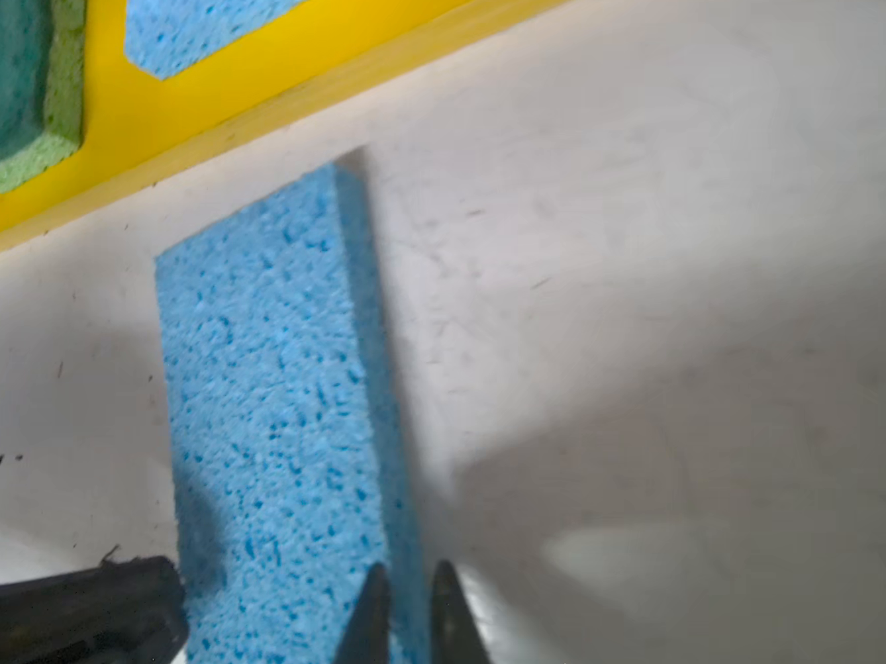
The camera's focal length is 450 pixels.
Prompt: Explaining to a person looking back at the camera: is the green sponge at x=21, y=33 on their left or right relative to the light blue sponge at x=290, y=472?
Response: right

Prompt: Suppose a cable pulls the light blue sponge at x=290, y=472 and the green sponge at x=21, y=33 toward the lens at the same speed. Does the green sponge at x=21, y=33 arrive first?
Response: no

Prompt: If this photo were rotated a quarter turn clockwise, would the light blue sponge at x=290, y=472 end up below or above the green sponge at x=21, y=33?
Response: below

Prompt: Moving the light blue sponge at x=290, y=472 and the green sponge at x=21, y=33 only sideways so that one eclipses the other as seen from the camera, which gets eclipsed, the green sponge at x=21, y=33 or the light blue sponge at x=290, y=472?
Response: the green sponge

